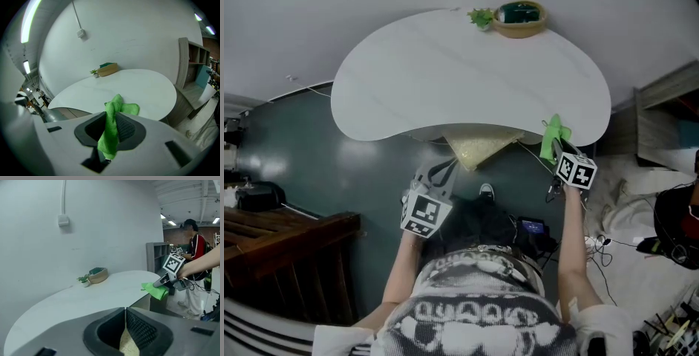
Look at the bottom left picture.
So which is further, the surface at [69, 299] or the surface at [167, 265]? the surface at [69, 299]
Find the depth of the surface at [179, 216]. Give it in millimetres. 2555 mm
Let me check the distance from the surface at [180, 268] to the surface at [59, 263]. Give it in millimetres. 833 mm
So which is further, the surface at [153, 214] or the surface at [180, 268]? the surface at [153, 214]
